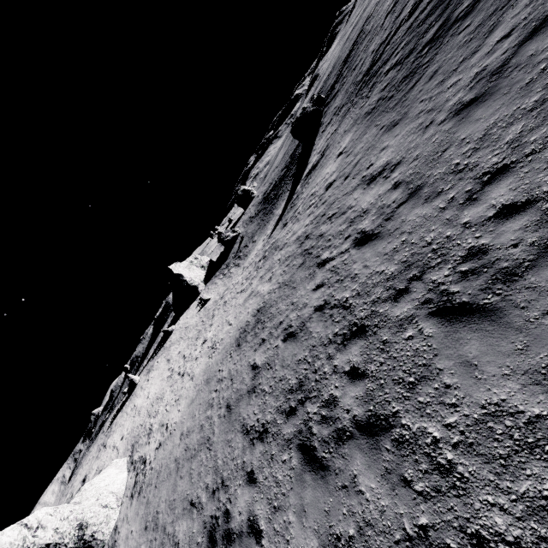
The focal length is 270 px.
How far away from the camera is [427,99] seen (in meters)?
9.27

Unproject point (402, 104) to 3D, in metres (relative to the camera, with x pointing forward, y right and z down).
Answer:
(11.16, 5.22, -6.93)

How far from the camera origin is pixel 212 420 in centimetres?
1152

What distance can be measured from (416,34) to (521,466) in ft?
59.2

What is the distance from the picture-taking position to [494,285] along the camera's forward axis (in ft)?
13.9

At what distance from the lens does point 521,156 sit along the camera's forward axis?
4.91 m

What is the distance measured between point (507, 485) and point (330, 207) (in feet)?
37.7

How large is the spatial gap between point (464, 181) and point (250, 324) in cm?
1123

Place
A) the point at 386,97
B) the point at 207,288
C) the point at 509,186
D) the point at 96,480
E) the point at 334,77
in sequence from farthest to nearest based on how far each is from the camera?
the point at 207,288 → the point at 334,77 → the point at 96,480 → the point at 386,97 → the point at 509,186

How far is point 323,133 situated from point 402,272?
1151 inches

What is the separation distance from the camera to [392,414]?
464 centimetres

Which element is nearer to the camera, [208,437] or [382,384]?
[382,384]

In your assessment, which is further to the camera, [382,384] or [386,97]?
[386,97]

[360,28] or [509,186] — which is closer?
[509,186]

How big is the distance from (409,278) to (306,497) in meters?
4.86

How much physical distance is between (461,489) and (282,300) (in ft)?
30.2

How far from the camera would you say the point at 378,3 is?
30.1 m

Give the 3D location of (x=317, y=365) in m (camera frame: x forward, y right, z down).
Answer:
(7.27, 1.15, 2.42)

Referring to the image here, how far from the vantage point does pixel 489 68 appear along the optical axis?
22.8ft

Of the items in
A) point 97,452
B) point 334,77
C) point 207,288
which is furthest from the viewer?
point 207,288

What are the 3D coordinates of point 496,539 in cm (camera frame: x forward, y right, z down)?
(291, 236, 281)

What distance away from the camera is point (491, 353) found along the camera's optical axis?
380cm

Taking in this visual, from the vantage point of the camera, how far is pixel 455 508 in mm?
3320
